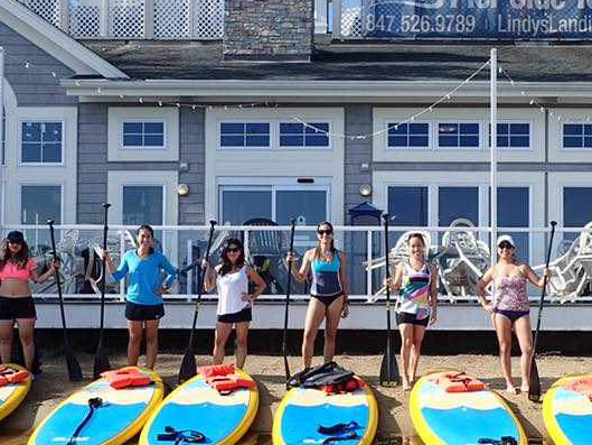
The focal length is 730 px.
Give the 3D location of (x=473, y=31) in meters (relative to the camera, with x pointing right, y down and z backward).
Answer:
(3.81, -4.03, -15.84)

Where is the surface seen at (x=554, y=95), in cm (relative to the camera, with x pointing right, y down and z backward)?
(422, -205, -1194)

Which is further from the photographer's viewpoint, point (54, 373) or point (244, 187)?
point (244, 187)

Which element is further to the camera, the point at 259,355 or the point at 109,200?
the point at 109,200

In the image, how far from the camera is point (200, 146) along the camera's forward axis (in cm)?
1262

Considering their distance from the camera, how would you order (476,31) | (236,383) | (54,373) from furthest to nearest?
(476,31) → (54,373) → (236,383)

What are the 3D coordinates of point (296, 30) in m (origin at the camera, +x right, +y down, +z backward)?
(0.02, -3.56, -14.15)

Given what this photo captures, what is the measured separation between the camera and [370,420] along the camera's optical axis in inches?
238

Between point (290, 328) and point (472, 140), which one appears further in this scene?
point (472, 140)

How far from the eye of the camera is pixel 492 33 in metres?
15.8

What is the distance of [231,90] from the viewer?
12263mm

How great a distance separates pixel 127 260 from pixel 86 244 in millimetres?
2255

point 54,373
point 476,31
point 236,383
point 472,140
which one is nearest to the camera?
point 236,383

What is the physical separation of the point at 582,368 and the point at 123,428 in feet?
17.0

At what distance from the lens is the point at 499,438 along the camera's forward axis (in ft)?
17.9

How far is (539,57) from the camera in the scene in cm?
1403

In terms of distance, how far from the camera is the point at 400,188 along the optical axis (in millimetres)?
12314

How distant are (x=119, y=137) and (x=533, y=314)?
24.8 ft

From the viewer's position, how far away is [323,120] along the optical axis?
12559 mm

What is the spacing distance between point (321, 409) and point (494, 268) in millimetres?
2352

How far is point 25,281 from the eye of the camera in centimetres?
754

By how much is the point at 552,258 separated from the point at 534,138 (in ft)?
12.2

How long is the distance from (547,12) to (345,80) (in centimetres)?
605
